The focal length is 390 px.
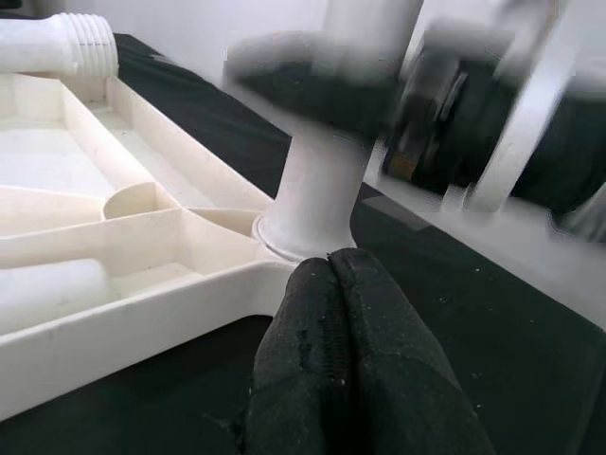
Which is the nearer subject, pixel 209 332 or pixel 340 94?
pixel 340 94

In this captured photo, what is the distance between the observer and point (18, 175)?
27.9 centimetres

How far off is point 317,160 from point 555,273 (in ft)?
0.981

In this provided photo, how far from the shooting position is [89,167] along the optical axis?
1.032 feet

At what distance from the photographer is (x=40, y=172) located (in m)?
0.290

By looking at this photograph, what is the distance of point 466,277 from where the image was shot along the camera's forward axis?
33.6 cm

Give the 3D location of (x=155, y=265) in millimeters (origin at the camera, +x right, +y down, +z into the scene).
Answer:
(-87, 21, 228)

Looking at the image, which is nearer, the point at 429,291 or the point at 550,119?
the point at 550,119

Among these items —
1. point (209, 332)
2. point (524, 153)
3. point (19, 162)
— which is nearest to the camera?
point (524, 153)

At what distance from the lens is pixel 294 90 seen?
13.9cm

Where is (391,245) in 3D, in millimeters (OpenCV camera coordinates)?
(78, 14, 351)

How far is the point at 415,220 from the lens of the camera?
1.333ft

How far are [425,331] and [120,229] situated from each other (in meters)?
0.178

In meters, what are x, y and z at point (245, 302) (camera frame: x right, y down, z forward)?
(-0.031, 0.039, 0.204)

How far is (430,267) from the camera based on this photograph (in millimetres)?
336

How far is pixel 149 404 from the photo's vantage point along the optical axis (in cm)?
16.3

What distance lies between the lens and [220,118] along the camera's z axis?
1.698ft

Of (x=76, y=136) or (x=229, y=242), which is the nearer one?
(x=229, y=242)

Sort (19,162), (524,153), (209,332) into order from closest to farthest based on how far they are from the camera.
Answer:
(524,153), (209,332), (19,162)

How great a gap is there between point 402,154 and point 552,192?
5.3 cm

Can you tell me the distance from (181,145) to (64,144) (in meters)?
0.097

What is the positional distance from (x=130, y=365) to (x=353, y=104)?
14.5cm

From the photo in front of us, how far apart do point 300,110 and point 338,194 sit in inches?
2.19
